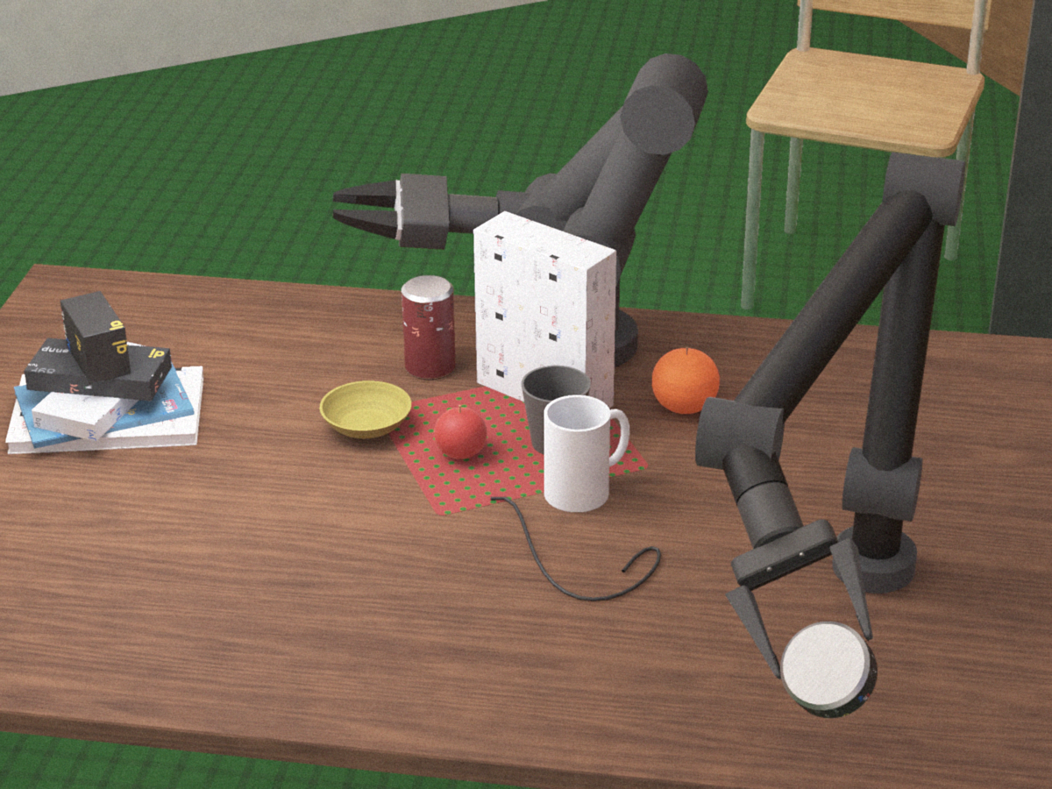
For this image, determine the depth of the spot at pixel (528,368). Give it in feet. Estimated at 8.4 feet.
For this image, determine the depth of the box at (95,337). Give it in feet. Estimated at 8.0 feet.
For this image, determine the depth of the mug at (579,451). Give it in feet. Estimated at 7.7 feet.
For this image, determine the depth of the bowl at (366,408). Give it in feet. Estimated at 8.4 feet.
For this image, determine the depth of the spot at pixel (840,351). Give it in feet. Estimated at 8.8 feet.
